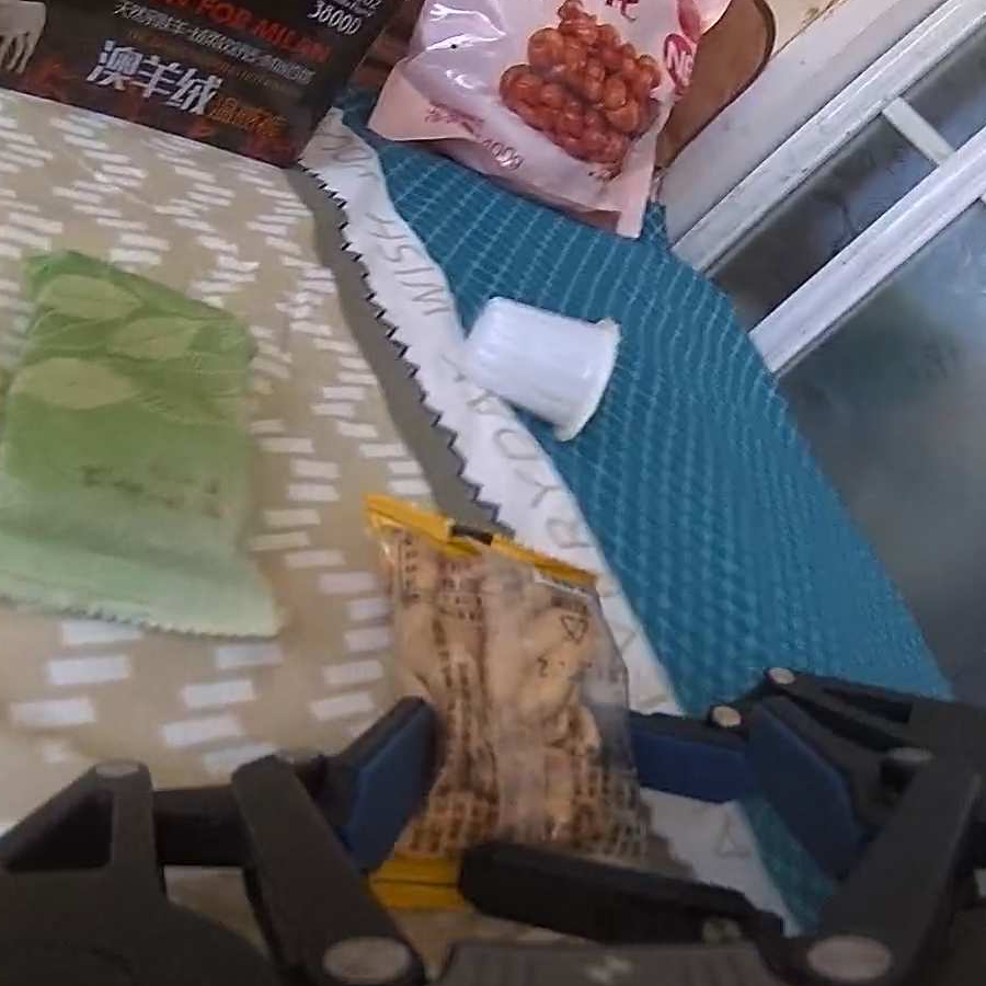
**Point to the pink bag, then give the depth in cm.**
(575, 14), 37.8 centimetres

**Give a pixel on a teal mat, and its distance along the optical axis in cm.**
(697, 486), 35.5 centimetres

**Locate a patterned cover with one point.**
(38, 706)

